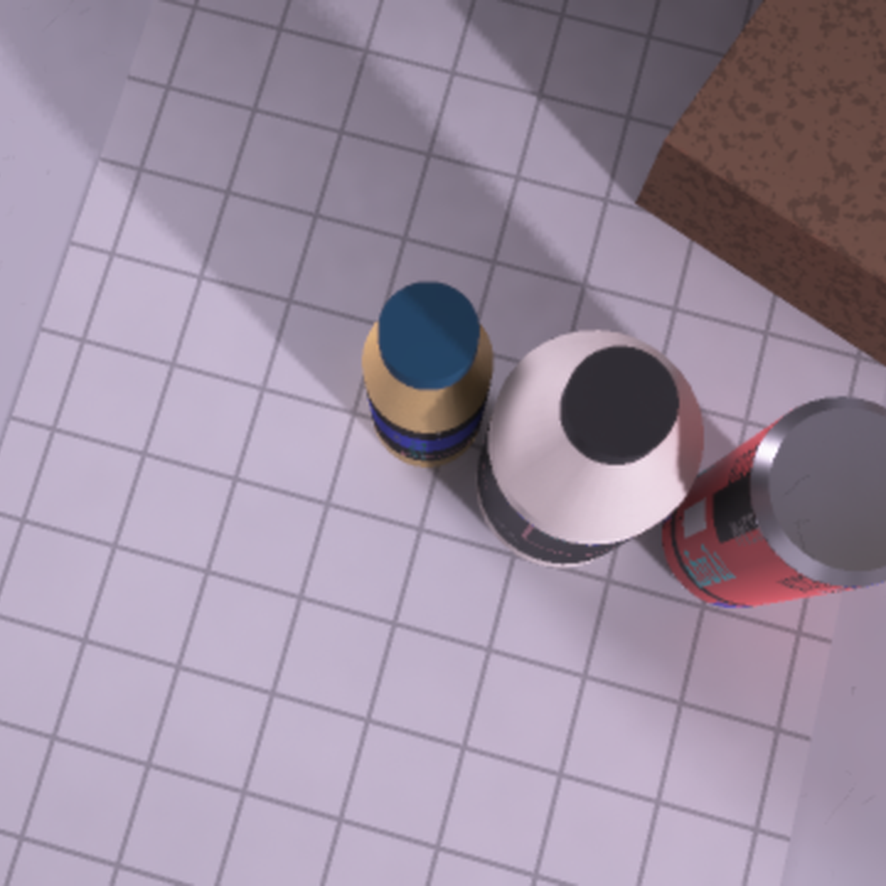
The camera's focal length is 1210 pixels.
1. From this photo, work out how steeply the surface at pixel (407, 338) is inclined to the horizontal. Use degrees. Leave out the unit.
0
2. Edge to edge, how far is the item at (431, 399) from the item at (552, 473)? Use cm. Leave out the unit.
0.4
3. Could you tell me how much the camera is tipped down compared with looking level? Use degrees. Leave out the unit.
80
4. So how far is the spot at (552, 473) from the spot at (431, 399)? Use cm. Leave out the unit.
4.9
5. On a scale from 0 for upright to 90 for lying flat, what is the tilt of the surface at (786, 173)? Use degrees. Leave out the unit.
90
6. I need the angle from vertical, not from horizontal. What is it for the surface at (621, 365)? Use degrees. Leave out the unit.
90
